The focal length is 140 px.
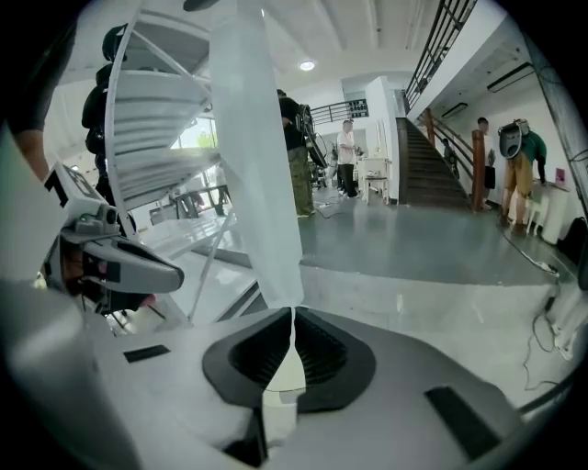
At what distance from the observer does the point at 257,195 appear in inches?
21.18

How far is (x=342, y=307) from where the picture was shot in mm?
815

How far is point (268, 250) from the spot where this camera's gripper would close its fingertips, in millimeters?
546

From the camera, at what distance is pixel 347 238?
1048mm

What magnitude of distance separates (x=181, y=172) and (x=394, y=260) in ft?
4.604

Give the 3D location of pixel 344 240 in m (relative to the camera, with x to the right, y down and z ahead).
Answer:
(0.379, 0.030, 1.022)

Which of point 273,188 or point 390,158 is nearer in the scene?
point 273,188

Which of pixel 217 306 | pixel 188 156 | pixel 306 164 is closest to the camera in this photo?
pixel 188 156

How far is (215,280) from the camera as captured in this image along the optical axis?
997 millimetres

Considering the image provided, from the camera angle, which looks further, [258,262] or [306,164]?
[306,164]

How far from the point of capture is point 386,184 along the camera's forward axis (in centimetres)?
188.8

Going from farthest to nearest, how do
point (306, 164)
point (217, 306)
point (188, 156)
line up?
point (306, 164) → point (217, 306) → point (188, 156)

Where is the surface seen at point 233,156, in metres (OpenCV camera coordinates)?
(-0.255, -0.338, 0.504)

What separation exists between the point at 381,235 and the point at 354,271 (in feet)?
1.744

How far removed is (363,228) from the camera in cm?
118.4

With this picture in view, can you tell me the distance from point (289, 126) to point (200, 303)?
1810 millimetres

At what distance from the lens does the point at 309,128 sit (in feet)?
4.445

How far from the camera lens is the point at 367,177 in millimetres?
1971

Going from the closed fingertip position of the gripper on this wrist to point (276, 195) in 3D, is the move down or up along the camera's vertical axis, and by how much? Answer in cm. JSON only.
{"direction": "up", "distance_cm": 24.2}

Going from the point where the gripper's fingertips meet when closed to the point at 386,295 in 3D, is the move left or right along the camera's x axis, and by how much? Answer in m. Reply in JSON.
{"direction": "right", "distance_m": 0.499}

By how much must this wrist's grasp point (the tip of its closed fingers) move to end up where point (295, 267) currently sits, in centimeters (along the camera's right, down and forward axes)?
(1.2, 13.2, 71.6)

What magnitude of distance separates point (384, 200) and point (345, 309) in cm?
205.5

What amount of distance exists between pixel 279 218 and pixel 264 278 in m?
0.359

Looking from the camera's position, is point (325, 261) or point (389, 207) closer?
point (325, 261)

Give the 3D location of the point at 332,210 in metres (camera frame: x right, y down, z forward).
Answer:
(0.522, -0.368, 1.864)

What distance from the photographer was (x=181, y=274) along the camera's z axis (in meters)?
0.130

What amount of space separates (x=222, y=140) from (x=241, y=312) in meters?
0.955
